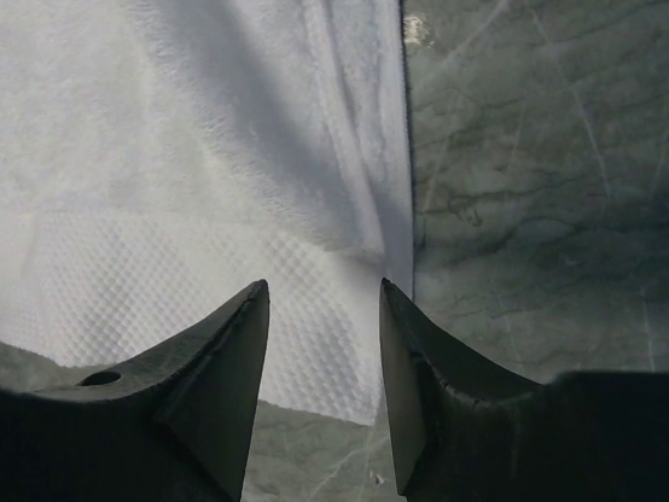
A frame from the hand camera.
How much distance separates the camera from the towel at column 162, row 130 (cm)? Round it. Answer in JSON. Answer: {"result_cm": 19}
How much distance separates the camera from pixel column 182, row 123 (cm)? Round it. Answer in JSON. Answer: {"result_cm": 18}
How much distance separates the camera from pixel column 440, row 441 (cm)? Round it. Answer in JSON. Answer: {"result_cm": 6}
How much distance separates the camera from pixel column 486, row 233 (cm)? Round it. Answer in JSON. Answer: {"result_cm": 16}
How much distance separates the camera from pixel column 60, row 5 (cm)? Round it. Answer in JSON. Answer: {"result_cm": 19}
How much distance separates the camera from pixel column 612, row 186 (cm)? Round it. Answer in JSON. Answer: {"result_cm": 14}
